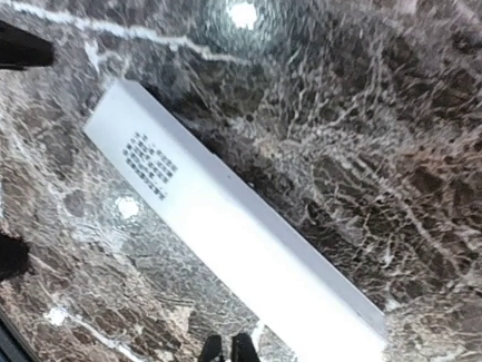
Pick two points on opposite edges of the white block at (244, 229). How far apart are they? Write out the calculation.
Physical span: about 3.2 cm
Edges: (208, 266), (268, 206)
Apparent span = sqrt((268 - 208)^2 + (266 - 206)^2) = 85 px
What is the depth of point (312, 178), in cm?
15.1
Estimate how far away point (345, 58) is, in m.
0.144
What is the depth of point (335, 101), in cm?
14.6
